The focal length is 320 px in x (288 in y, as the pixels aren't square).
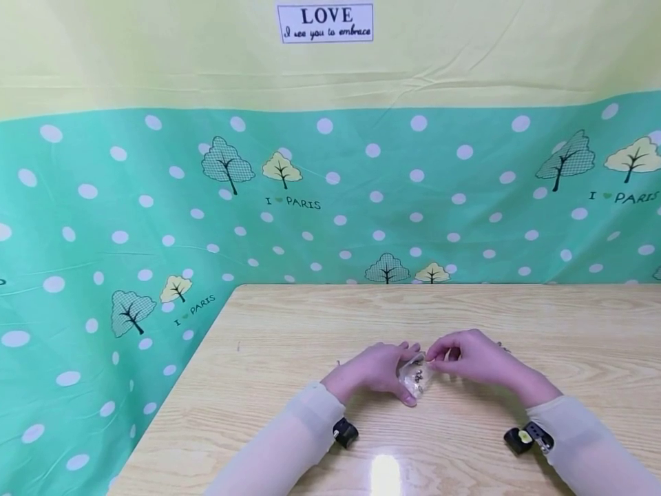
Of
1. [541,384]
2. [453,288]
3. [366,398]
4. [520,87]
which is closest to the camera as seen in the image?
[541,384]

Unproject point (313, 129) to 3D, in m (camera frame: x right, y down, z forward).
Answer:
(-0.028, -0.221, 0.543)

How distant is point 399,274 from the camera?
74.5 centimetres

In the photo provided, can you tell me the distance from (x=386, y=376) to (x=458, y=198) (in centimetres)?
37.6

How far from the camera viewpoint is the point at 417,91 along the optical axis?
493 millimetres

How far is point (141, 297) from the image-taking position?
68.3 cm

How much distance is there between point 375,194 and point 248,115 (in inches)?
10.67

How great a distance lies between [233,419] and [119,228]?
432 mm

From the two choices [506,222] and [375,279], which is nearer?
[506,222]

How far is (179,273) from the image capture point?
29.37 inches

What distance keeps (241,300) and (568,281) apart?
755mm

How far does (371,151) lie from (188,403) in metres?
0.587

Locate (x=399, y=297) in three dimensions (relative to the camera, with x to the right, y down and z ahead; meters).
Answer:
(0.158, 0.124, 0.721)

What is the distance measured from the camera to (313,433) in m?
0.409

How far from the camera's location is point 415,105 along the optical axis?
19.79 inches

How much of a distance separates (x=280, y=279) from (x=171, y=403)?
0.351m

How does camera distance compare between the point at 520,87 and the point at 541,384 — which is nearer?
the point at 541,384

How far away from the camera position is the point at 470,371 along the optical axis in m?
0.454

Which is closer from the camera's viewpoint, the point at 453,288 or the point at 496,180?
the point at 496,180

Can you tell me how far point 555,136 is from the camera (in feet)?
1.643

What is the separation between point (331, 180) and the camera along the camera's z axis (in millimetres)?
604

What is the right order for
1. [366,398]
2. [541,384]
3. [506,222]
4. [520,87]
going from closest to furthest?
[541,384] → [520,87] → [366,398] → [506,222]

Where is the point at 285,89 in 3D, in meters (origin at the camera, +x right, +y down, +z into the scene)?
(-0.069, -0.273, 0.505)
